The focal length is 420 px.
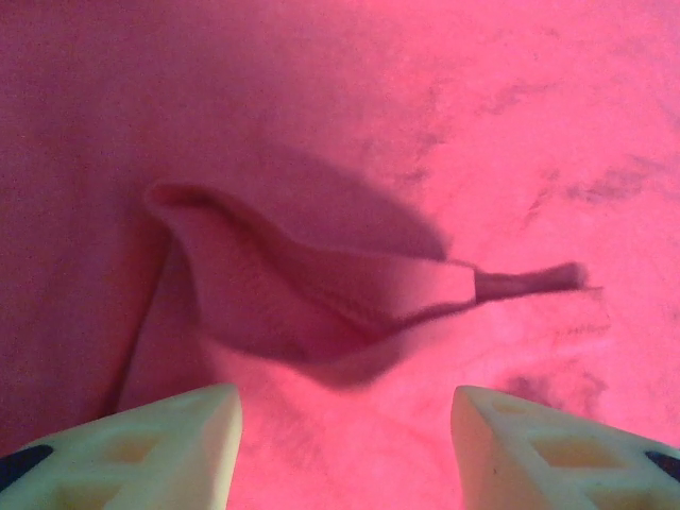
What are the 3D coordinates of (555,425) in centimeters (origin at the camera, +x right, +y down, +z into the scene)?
(3.7, 3.0, 7.1)

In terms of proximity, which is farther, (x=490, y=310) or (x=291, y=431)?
(x=490, y=310)

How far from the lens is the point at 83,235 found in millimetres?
91

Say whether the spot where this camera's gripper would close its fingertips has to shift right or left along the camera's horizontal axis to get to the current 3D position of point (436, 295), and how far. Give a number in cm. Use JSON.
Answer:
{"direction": "right", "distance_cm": 3.0}

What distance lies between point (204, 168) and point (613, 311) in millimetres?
187

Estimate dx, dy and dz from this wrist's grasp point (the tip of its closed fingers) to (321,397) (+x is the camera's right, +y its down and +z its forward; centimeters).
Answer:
(-0.7, 0.7, 2.7)

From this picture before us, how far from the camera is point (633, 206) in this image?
0.632 feet

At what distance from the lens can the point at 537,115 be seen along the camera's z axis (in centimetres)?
15.9

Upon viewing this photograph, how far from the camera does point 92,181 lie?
9.2cm

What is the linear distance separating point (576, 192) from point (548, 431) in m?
0.13

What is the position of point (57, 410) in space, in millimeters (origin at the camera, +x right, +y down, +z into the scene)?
(-62, 34, 90)

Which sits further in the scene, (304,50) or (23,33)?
(304,50)

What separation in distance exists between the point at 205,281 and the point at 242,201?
23 millimetres

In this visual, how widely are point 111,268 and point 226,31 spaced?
6.5 centimetres

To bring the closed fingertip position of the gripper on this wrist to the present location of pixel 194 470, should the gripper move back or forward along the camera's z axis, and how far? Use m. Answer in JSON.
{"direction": "back", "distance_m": 0.024}

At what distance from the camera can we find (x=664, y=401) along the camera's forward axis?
0.21 m

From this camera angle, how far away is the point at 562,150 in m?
0.17

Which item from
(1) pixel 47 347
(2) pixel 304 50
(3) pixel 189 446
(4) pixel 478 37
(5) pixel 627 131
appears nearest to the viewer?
(3) pixel 189 446

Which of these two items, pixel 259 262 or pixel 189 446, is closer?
pixel 189 446

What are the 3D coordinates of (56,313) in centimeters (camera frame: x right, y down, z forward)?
(-6.2, 1.3, 8.9)

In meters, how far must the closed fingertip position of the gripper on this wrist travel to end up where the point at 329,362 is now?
0.03

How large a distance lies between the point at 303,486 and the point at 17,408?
75 mm

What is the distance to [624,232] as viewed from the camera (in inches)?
7.46

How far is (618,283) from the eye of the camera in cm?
18.9

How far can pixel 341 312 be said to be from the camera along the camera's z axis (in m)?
0.12

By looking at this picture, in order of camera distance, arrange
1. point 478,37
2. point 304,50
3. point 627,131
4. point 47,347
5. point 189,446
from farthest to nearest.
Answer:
point 627,131
point 478,37
point 304,50
point 47,347
point 189,446
